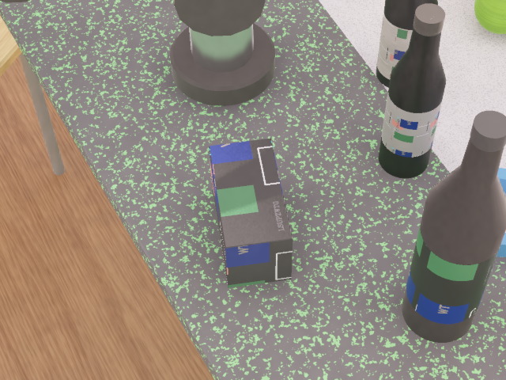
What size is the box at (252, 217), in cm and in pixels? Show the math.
Actual size ≈ 15.8 cm
Opposite edges: (240, 141), (263, 283)
Apparent size = √((263 − 240)² + (283 − 141)²) = 144 px
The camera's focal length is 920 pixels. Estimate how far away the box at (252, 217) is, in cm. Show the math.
Depth = focal length × actual size ÷ apparent size = 920 × 15.8 ÷ 144 = 100.9 cm
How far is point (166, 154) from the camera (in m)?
1.121
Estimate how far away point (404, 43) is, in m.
1.114
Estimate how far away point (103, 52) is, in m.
1.228
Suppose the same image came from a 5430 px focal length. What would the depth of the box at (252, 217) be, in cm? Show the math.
Depth = focal length × actual size ÷ apparent size = 5430 × 15.8 ÷ 144 = 595.8 cm
